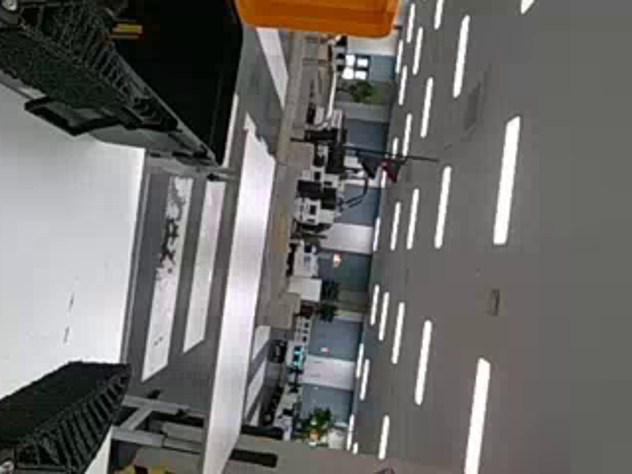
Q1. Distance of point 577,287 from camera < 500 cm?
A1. Yes.

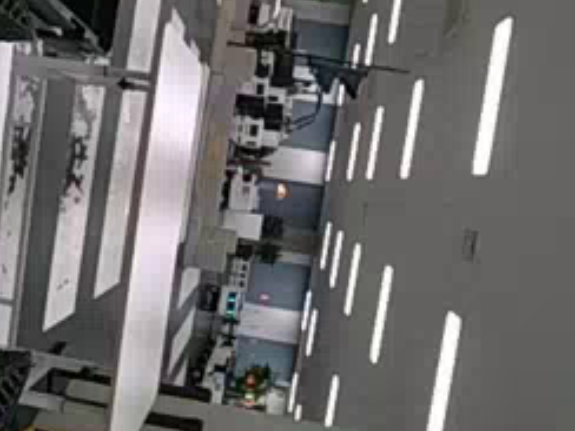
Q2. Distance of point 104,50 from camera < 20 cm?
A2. No.

